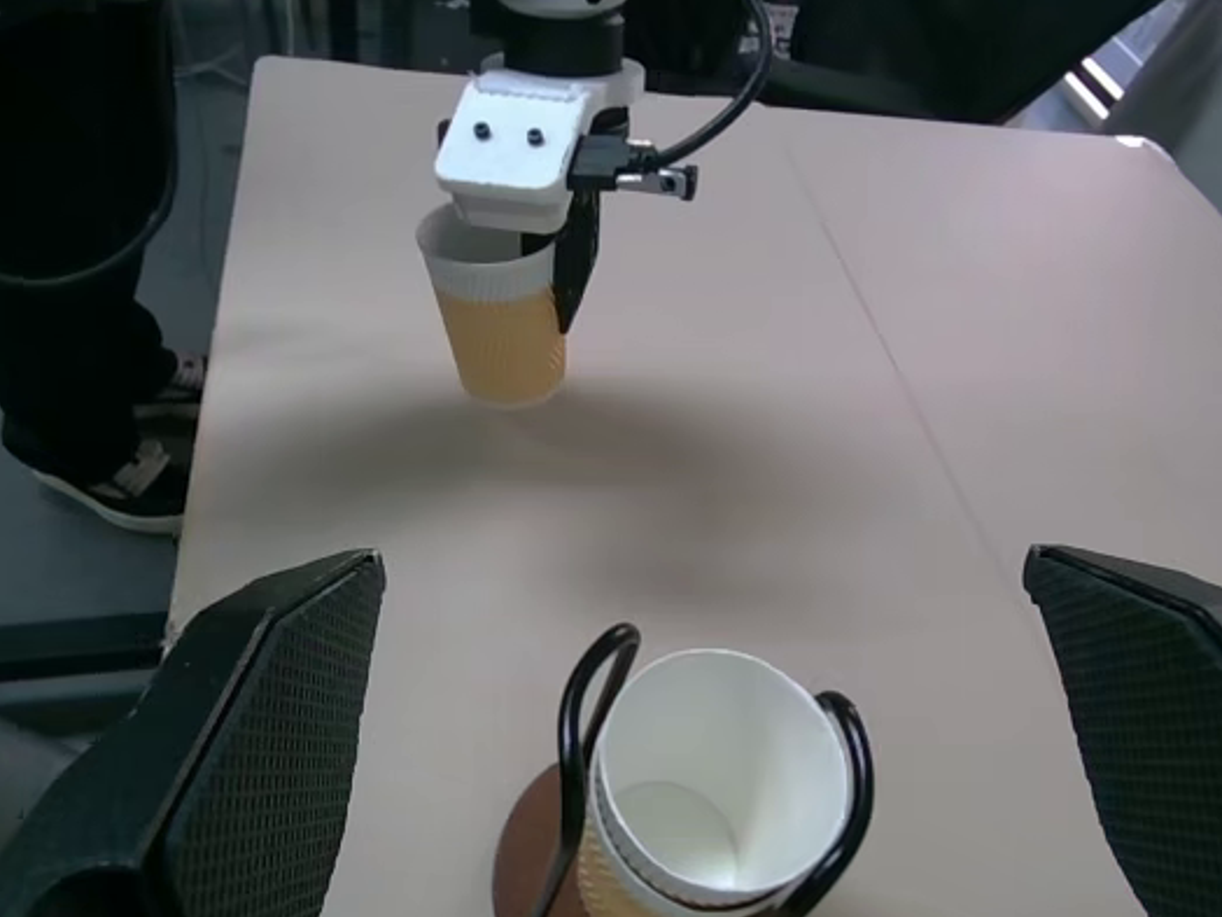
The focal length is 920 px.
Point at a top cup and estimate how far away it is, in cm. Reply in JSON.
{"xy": [721, 764], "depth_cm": 30.4}
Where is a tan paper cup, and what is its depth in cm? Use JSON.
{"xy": [493, 290], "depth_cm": 38.6}
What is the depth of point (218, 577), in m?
0.388
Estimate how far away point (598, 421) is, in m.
0.475
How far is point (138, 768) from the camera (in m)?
0.062
